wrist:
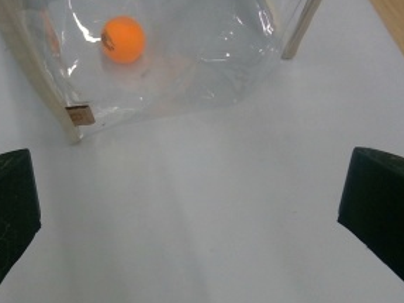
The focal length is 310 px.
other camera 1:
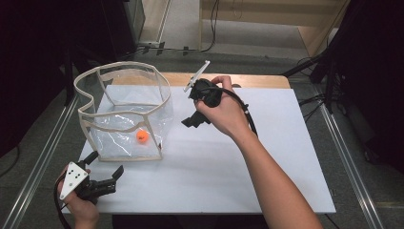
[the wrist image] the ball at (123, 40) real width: 42 mm
